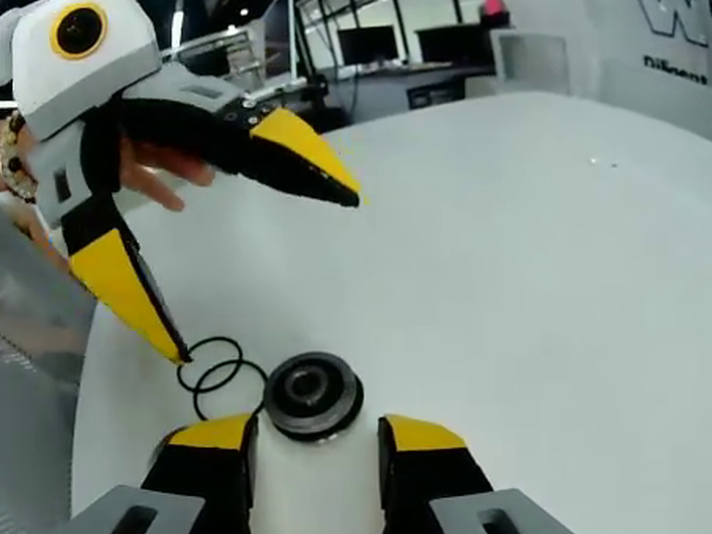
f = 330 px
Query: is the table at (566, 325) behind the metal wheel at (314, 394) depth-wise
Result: yep
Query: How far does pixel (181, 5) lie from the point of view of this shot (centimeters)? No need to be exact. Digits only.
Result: 295
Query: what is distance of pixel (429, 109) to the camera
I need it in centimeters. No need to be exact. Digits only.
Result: 69
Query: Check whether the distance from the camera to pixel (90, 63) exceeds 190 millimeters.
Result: nope
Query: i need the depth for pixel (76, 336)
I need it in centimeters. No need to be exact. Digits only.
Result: 22
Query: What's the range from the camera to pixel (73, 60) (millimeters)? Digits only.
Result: 79
